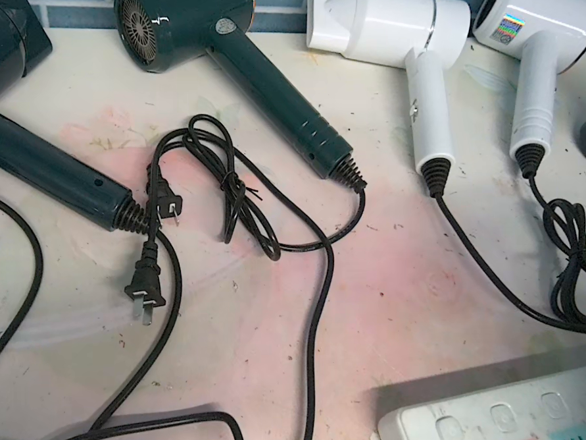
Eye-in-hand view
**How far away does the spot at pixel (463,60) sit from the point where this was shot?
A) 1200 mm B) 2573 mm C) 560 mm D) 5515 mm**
C)

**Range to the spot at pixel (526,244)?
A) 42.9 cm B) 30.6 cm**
A)

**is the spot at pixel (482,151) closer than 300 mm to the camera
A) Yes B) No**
B)

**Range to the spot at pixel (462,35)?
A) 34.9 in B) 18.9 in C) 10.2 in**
B)

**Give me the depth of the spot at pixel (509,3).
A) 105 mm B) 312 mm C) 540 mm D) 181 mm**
C)

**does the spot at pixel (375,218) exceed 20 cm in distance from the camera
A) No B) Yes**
B)

